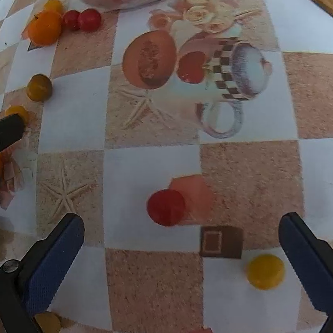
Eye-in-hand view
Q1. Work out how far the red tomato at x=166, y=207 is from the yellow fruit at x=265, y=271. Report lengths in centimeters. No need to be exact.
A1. about 7 cm

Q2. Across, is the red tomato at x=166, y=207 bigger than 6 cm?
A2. no

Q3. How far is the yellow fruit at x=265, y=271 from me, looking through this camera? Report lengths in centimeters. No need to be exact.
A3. about 11 cm

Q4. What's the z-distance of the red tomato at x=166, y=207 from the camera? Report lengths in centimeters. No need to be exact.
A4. about 14 cm

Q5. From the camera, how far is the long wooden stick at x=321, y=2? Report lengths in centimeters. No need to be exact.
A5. about 15 cm

